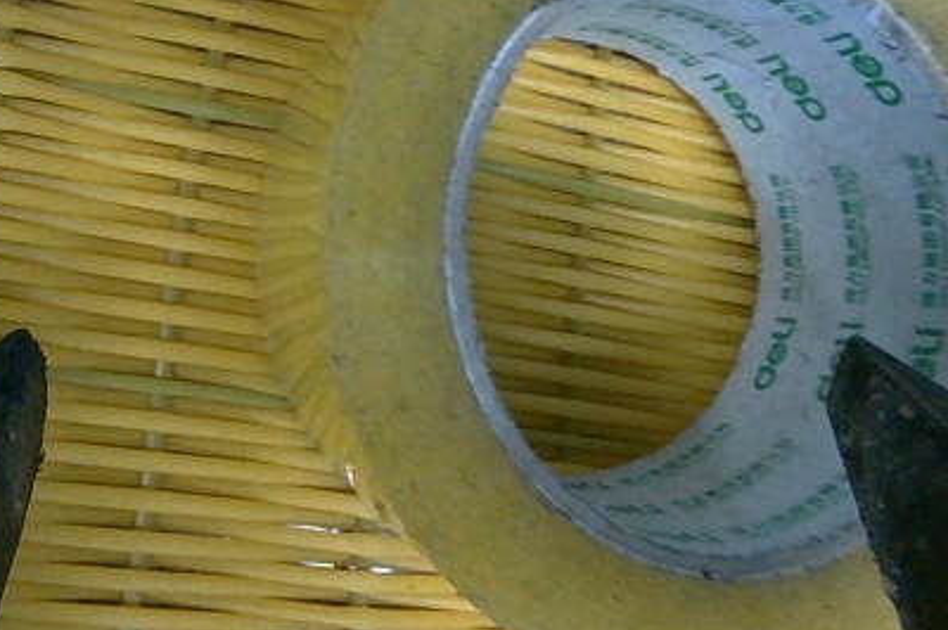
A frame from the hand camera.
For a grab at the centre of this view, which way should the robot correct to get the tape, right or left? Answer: Right
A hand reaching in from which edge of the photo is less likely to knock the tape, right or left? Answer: Left
